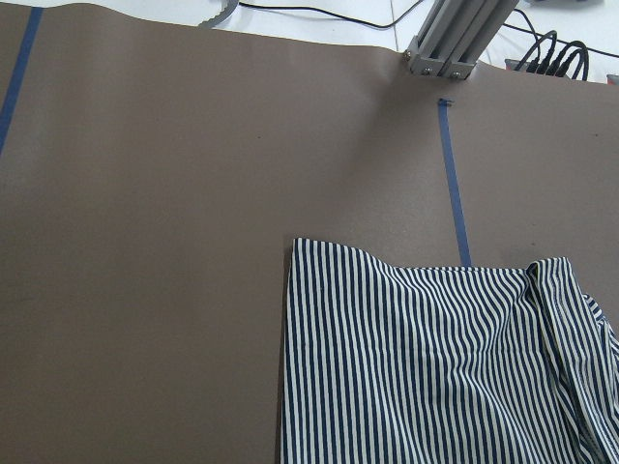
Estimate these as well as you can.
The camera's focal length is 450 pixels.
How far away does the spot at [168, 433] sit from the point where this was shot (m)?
Its depth is about 0.306 m.
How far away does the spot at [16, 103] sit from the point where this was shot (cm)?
It's 37.8 cm away.
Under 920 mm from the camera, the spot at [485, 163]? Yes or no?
Yes.
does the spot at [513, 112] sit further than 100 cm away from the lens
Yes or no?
No.
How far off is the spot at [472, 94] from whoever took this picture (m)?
0.482 m, roughly.
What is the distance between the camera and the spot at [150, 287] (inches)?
It's about 13.4 in away.
